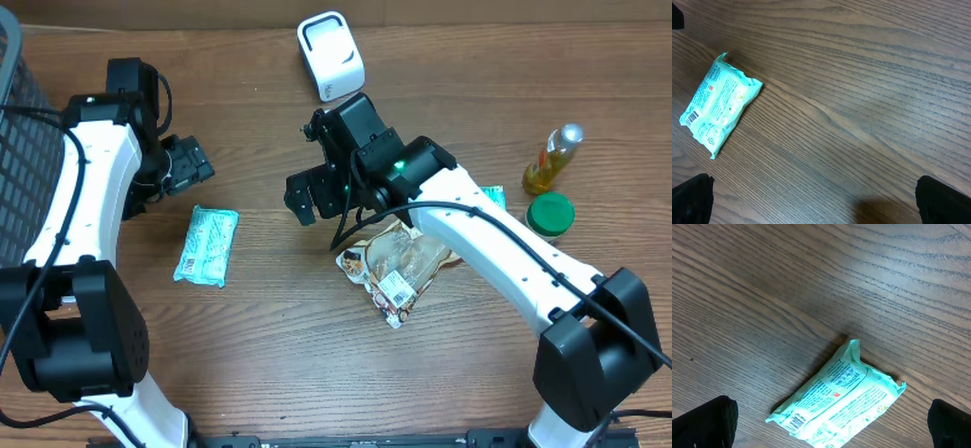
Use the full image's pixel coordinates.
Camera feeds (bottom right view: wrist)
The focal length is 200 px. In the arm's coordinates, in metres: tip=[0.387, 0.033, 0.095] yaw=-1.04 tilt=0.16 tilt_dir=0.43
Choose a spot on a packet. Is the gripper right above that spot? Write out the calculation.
Packet: pixel (836, 395)
Spot straight below the gripper: (828, 340)
Error right in the image ~ 0.008 m
Error up in the image ~ -0.044 m
Image right, in the arm's axes = (cos(yaw), sin(yaw)) = (cos(-1.04), sin(-1.04)) = (0.506, -0.862)
Image up, in the arm's axes = (-sin(yaw), cos(yaw)) = (0.862, 0.506)
Move = error right * image right + error up * image up = 0.008 * (0.506, -0.862) + (-0.044) * (0.862, 0.506) = (-0.034, -0.029) m
Goal = tip + move = (0.387, 0.033) + (-0.034, -0.029) = (0.353, 0.004) m
Length of the move = sqrt((-0.034)**2 + (-0.029)**2) = 0.045 m
Lined up (within 0.02 m)? 0.045 >= 0.02, so no
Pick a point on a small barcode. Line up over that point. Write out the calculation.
Small barcode: pixel (794, 422)
Spot straight below the gripper: (828, 340)
Error right in the image ~ -0.033 m
Error up in the image ~ -0.080 m
Image right, in the arm's axes = (cos(yaw), sin(yaw)) = (cos(-1.04), sin(-1.04)) = (0.506, -0.862)
Image up, in the arm's axes = (-sin(yaw), cos(yaw)) = (0.862, 0.506)
Move = error right * image right + error up * image up = -0.033 * (0.506, -0.862) + (-0.080) * (0.862, 0.506) = (-0.086, -0.012) m
Goal = tip + move = (0.387, 0.033) + (-0.086, -0.012) = (0.301, 0.021) m
Length of the move = sqrt((-0.086)**2 + (-0.012)**2) = 0.087 m
Lined up to begin with (within 0.02 m)? 0.087 >= 0.02, so no
